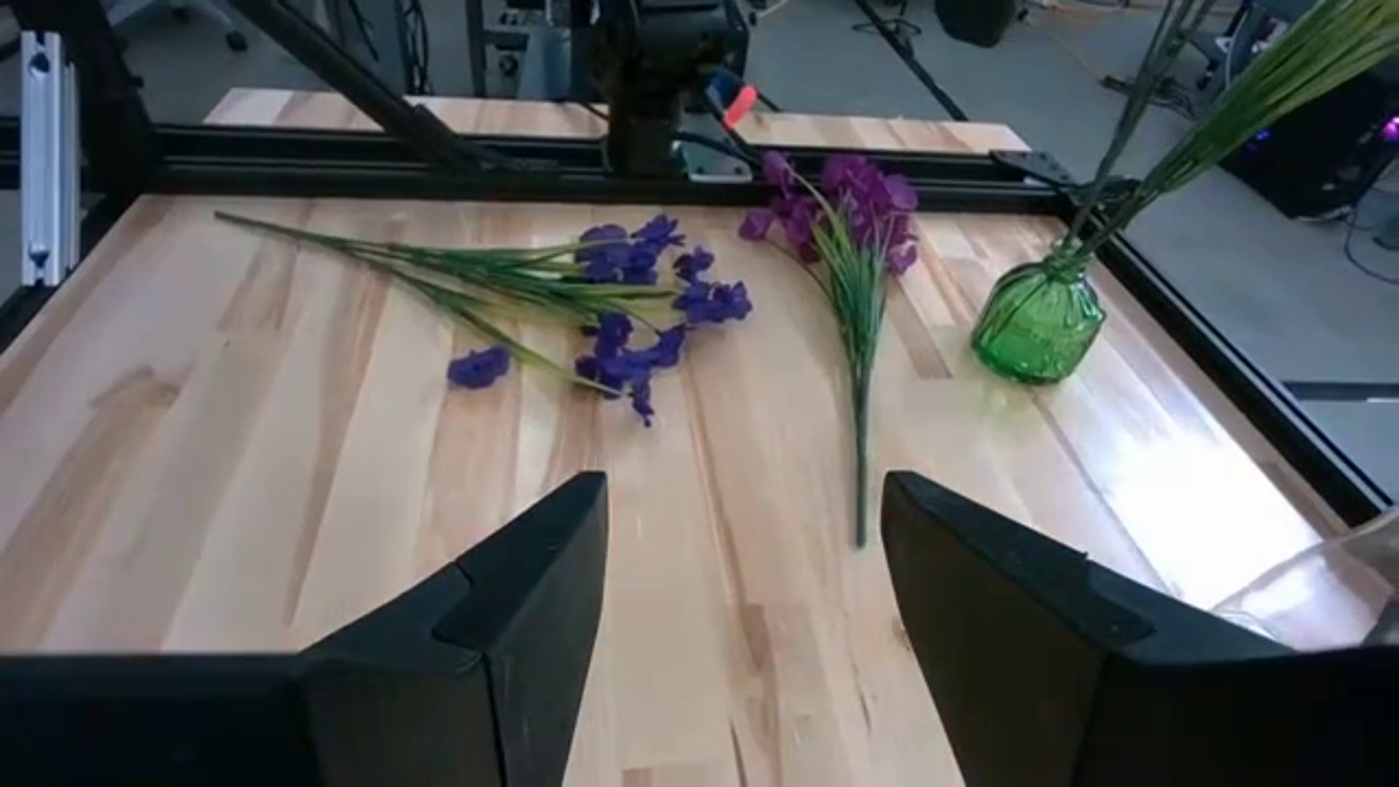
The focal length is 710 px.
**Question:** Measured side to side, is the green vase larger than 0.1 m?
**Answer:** no

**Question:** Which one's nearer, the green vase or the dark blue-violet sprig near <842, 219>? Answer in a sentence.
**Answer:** Weighing the green vase against the dark blue-violet sprig near <842, 219> for camera distance, the nearer is the green vase.

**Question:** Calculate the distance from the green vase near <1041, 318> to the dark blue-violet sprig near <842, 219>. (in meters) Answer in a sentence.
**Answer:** In the real scene, the green vase near <1041, 318> and the dark blue-violet sprig near <842, 219> are separated by 0.153 m, point to point.

